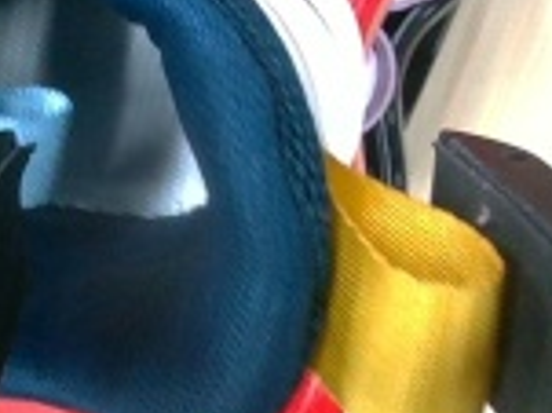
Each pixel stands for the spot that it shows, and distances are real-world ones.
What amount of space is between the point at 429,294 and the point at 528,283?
1.0cm

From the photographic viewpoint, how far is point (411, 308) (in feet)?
0.27

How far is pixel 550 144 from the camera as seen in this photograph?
480 mm

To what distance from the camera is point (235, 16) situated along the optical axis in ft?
0.28

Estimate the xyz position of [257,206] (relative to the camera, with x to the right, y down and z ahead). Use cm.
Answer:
(-0.2, 0.0, 8.5)

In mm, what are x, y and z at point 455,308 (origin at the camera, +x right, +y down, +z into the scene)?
(17, 10, 82)

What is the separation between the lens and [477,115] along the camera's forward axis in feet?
1.59

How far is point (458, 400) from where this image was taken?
8.7 centimetres

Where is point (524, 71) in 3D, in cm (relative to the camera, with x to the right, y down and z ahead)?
(14.0, -7.9, 47.6)

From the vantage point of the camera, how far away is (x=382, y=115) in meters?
0.37

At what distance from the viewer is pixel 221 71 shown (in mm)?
86

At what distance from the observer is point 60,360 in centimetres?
10.0

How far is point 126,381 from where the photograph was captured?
11.3 centimetres
